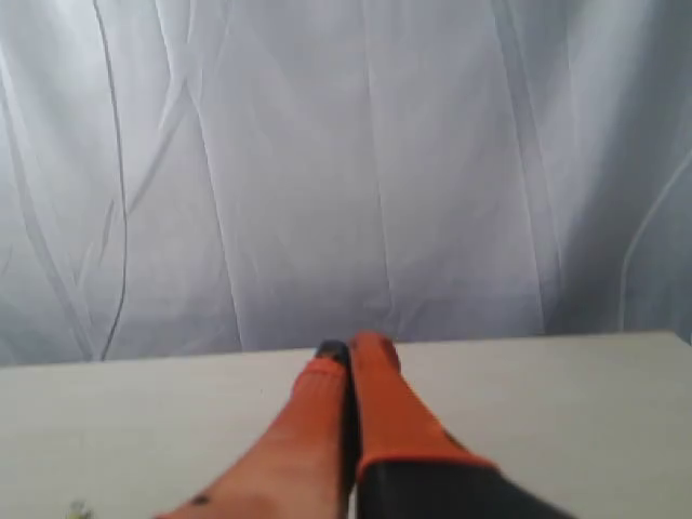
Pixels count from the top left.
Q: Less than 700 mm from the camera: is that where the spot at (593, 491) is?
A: yes
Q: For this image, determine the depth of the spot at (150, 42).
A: Looks like 736 mm.
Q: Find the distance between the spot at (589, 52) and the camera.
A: About 686 mm from the camera.
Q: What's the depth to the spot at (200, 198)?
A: About 799 mm.
